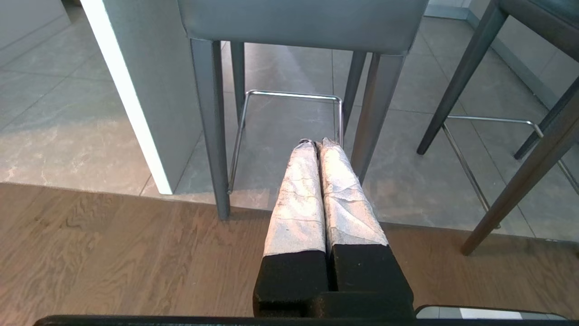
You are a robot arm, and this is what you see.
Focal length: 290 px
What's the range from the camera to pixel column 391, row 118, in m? 1.23
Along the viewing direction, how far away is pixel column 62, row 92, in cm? 119
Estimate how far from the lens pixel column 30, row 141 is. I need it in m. 0.98
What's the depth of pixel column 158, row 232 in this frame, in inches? 31
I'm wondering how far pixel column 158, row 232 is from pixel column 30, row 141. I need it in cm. 63
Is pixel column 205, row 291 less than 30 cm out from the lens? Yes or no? no
